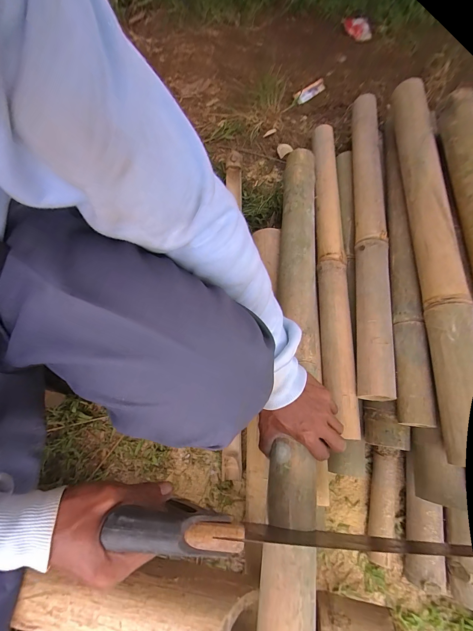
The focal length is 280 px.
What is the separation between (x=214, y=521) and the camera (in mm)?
263

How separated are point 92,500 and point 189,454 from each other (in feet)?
0.978

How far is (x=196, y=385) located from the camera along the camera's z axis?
19.5cm

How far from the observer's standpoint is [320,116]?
75.4cm

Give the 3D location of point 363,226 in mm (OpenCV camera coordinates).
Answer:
(241, -168, 534)

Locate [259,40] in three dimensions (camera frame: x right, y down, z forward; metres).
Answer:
(0.065, -0.763, 0.783)

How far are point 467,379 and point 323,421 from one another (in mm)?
195

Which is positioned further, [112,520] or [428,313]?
[428,313]

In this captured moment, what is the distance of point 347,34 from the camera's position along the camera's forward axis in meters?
0.786

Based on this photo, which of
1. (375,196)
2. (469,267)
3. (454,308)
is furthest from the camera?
(375,196)

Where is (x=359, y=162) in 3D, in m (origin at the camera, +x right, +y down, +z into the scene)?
(0.262, -0.327, 0.601)

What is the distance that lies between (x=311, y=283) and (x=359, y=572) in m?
0.489

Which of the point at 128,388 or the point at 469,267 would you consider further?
the point at 469,267

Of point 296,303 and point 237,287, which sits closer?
point 237,287

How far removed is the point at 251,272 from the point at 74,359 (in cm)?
17.4

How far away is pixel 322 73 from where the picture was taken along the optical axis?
0.795 m

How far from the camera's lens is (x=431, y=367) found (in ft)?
1.358

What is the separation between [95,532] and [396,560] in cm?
50.4

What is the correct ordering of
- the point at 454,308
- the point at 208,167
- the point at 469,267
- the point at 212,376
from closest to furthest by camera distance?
the point at 212,376, the point at 208,167, the point at 454,308, the point at 469,267

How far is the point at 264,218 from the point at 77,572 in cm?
66.5

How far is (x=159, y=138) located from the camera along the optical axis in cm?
18.7

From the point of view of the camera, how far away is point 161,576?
359mm

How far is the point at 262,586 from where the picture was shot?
325mm
